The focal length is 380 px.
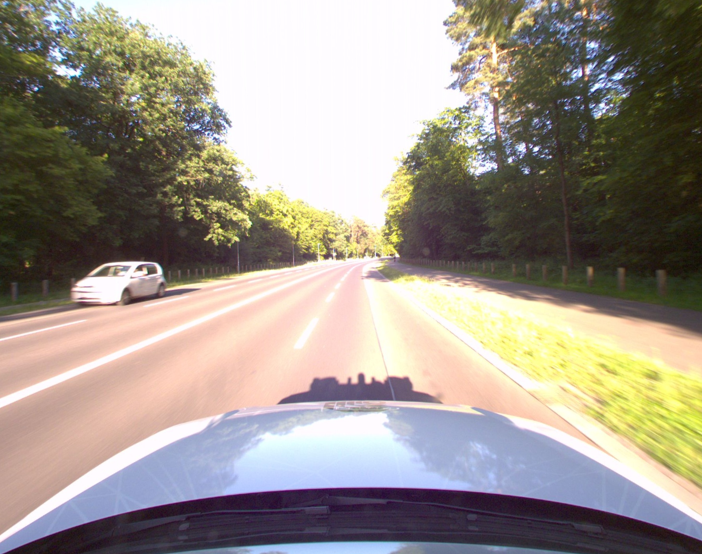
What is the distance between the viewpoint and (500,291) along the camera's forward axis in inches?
571

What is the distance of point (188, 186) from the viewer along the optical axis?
105 ft

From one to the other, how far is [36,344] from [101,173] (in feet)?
51.8

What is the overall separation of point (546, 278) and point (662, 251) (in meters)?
4.33

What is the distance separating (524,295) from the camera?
42.4 ft

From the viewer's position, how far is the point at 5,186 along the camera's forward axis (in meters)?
15.4

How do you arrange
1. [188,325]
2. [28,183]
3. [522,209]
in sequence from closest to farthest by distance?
[188,325] → [28,183] → [522,209]

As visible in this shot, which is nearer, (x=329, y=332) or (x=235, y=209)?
(x=329, y=332)

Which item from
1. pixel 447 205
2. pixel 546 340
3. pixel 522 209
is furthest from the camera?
pixel 447 205

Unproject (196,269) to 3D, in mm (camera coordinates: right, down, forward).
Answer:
(-13792, -739, 33776)

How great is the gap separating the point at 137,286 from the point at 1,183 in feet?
25.8

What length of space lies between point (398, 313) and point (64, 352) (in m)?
6.98

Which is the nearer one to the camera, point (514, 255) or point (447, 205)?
point (514, 255)

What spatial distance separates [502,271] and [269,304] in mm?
15138

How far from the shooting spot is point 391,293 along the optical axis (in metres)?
15.3

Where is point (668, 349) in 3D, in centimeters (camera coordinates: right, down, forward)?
(465, 104, 564)

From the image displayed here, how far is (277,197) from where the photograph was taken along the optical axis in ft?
251

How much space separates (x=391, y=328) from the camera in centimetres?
802

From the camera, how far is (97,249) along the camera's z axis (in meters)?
28.9

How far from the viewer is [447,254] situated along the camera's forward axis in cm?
3996

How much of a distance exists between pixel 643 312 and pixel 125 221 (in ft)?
96.6

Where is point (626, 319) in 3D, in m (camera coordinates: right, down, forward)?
(5.70, 0.87, 7.96)

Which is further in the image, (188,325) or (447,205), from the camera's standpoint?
(447,205)
